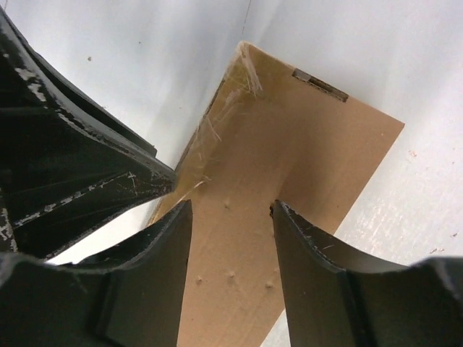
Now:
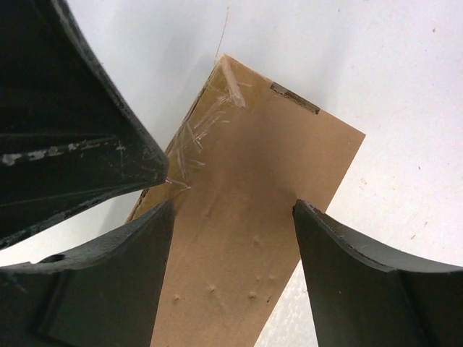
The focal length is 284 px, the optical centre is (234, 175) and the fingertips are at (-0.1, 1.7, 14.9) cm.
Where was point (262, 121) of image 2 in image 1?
[283, 112]
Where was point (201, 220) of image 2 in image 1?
[221, 211]
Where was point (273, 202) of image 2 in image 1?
[293, 197]
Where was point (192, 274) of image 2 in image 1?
[213, 260]
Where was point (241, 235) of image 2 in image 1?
[259, 227]
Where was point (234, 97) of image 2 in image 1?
[253, 88]
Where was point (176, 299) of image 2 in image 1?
[199, 280]
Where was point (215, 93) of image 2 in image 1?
[234, 84]
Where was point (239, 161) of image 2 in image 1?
[258, 154]
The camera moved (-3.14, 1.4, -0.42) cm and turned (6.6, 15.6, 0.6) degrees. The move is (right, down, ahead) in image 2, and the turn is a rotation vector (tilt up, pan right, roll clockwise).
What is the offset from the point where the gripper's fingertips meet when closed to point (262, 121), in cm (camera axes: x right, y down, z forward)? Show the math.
Same point in image 1: (283, 112)
Lens distortion: small
Corrected for the turn = (283, 112) rotated by (-6.6, -15.6, -0.6) degrees = (204, 146)
Parallax in x = 204 - 262 = -58 px
Pixels from centre = 204 - 234 = -30 px
Depth = (focal length · move right - pixels from centre · move ahead) / parallax = (284 · (-3.14) - (-30) · (-0.42)) / (-58) = (-891.76 - 12.6) / (-58) = -904.36 / (-58) = 15.6 cm
Right of the camera = (x - centre x) · depth / focal length = (262 - 234) · 15.6 / 284 = 1.5 cm
Down from the camera = (y - centre y) · depth / focal length = (121 - 175) · 15.6 / 284 = -3.0 cm
Offset = (right, down, depth) - fingertips = (1.5, -3.0, 15.6) - (-0.1, 1.7, 14.9) = (1.6, -4.7, 0.7) cm
Between the fingers? no
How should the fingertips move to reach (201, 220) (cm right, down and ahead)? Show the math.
Same point in image 1: (221, 211)
Lens distortion: small
Corrected for the turn = (221, 211) rotated by (-6.6, -15.6, -0.6) degrees = (140, 248)
Parallax in x = 140 - 201 = -61 px
Pixels from centre = 140 - 234 = -94 px
Depth = (focal length · move right - pixels from centre · move ahead) / parallax = (284 · (-3.14) - (-94) · (-0.42)) / (-61) = (-891.76 - 39.48) / (-61) = -931.24 / (-61) = 15.3 cm
Right of the camera = (x - centre x) · depth / focal length = (201 - 234) · 15.3 / 284 = -1.8 cm
Down from the camera = (y - centre y) · depth / focal length = (220 - 175) · 15.3 / 284 = 2.4 cm
Offset = (right, down, depth) - fingertips = (-1.8, 2.4, 15.3) - (-0.1, 1.7, 14.9) = (-1.7, 0.7, 0.4) cm
Between the fingers? yes
